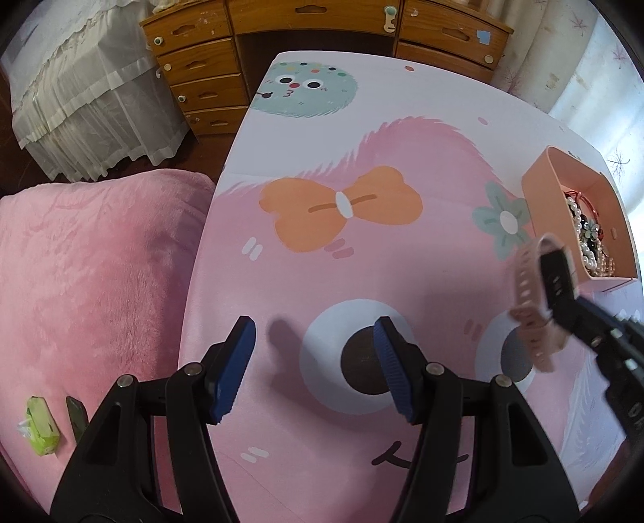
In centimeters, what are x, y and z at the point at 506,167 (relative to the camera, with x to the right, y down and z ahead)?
(18.5, -8.2, 17.8)

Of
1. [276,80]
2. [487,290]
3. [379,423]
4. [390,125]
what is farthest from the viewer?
[276,80]

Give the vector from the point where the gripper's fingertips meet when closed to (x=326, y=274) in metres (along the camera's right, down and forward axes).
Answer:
(0.007, -0.021, 0.019)

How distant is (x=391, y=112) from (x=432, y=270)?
0.154 m

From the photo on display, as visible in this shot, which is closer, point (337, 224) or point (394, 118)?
point (337, 224)

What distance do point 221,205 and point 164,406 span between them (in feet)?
0.458

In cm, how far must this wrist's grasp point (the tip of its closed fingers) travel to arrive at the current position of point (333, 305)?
1.6

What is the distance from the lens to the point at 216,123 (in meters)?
0.907

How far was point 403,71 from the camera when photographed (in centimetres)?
23.1

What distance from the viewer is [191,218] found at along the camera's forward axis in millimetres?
385

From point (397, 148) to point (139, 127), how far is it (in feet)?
3.563

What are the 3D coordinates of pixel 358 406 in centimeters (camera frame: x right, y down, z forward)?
(2.4, 8.8, 12.1)

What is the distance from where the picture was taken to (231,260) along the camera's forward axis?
0.154 meters

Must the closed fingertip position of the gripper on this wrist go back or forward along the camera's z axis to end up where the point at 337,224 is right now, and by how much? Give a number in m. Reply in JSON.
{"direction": "forward", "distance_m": 0.030}

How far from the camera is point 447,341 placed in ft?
0.431

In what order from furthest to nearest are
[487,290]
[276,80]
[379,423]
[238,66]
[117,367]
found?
[238,66]
[117,367]
[276,80]
[487,290]
[379,423]

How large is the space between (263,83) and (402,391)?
29.0cm

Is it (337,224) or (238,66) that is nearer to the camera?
(337,224)

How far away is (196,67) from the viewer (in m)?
0.626

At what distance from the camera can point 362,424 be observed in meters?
0.117

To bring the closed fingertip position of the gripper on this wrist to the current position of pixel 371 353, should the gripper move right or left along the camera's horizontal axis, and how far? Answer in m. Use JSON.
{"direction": "right", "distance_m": 0.032}

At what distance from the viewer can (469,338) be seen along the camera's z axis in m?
0.131

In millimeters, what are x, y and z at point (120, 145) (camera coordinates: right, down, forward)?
(-972, -535, 859)

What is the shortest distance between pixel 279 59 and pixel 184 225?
29.8 centimetres

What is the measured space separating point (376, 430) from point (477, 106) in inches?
13.22

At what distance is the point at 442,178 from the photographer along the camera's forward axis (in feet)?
0.564
